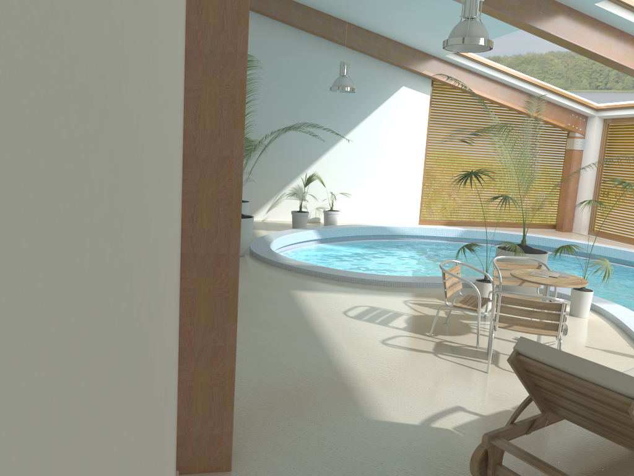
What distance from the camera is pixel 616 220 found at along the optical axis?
1389cm

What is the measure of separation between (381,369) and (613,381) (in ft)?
7.57

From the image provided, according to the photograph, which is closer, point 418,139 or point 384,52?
point 384,52

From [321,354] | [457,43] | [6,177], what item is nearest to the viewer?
[6,177]

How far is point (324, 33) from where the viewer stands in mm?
12547

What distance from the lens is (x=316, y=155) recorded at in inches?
524

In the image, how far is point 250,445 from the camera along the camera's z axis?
10.9 feet

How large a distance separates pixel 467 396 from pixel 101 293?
4.20 meters

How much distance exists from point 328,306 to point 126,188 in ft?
19.4

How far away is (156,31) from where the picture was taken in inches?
34.6

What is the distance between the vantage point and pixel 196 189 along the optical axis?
2.76m

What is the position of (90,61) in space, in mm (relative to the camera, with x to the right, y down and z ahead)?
(-144, -112, 348)

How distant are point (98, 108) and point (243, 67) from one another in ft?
8.07

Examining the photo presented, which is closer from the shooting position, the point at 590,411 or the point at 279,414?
the point at 590,411

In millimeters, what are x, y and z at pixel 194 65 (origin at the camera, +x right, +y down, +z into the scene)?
(-596, -836, 2663)

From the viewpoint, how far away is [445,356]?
504 cm

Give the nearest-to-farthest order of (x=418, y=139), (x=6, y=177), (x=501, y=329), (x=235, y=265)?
1. (x=6, y=177)
2. (x=235, y=265)
3. (x=501, y=329)
4. (x=418, y=139)

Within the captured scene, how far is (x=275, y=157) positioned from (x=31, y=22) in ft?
42.8

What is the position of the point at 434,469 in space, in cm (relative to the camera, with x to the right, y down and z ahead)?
(68, 135, 321)

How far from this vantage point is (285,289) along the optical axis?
7.07 meters

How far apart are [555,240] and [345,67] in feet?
21.1

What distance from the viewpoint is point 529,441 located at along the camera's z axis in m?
3.59

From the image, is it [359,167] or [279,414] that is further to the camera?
[359,167]
